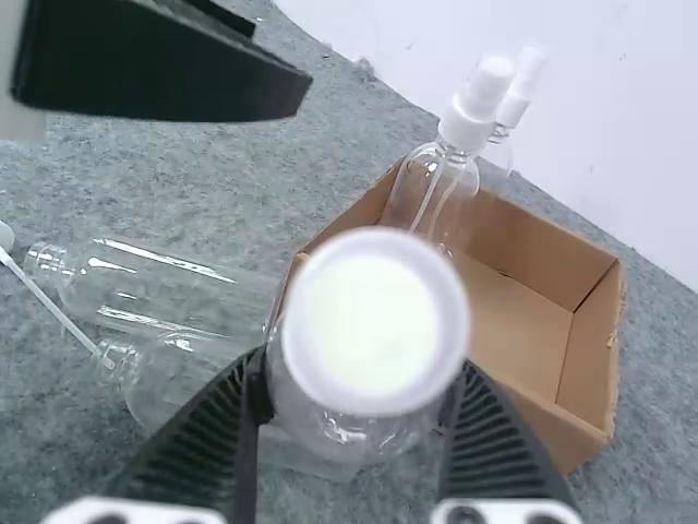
How far is the surface at column 44, row 425 from me, looking through this camera? Answer: 7.7 in
Estimate the depth separation of the surface at column 585, row 477 relative to the surface at column 84, row 442. Answer: 2.3 in
Work out how far the surface at column 173, row 501 is from the camera's viewpoint. Answer: 3.0 in
If I'm looking through this camera, how far away is the surface at column 459, row 127? Answer: 8.9 in
What's the range from the camera to the surface at column 193, row 463? Answer: 3.4 in
I need the actual distance from the surface at column 585, row 477 to the surface at column 84, row 442, not the on-screen one. Answer: 9.3 in
Depth estimate for the surface at column 594, row 203, please. Answer: 17.9 in
